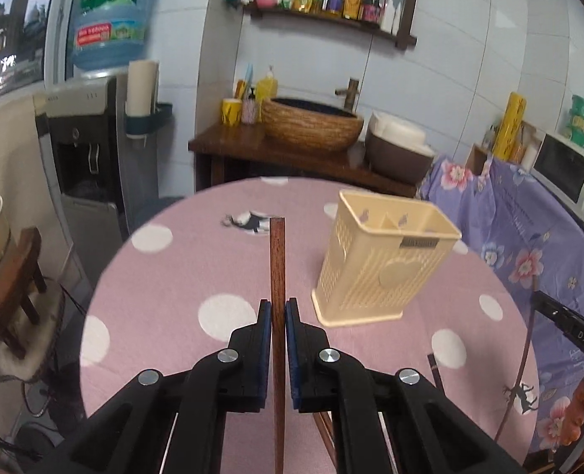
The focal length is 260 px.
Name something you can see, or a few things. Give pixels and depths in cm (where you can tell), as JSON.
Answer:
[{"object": "water dispenser", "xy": [84, 144]}, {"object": "cream perforated utensil holder", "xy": [384, 261], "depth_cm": 24.9}, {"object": "woven basin", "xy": [311, 121], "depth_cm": 75.0}, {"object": "reddish-brown wooden chopstick", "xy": [276, 261]}, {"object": "pink polka-dot table", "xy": [177, 278], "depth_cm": 32.7}]

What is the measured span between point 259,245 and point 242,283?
0.090 meters

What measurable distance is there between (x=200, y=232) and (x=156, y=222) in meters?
0.089

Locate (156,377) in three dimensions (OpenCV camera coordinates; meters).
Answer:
(-0.039, 0.041, 0.059)

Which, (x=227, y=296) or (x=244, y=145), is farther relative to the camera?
(x=244, y=145)

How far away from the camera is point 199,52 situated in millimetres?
650

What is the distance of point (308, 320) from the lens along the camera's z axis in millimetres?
318

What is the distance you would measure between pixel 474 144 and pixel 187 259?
1484 millimetres

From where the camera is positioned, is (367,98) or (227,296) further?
(367,98)

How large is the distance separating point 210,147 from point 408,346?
31.16 inches

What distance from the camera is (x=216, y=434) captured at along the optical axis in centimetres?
4.5

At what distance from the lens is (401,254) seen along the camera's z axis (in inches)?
9.71

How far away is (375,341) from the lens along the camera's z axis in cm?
30.5

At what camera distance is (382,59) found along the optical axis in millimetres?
928

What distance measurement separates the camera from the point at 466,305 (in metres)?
0.385

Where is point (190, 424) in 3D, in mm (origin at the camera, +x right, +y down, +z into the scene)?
(-22, 43, 43)

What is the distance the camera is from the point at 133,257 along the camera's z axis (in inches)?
13.23

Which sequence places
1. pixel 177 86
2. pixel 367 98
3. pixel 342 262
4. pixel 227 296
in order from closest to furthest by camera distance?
pixel 342 262 < pixel 227 296 < pixel 177 86 < pixel 367 98
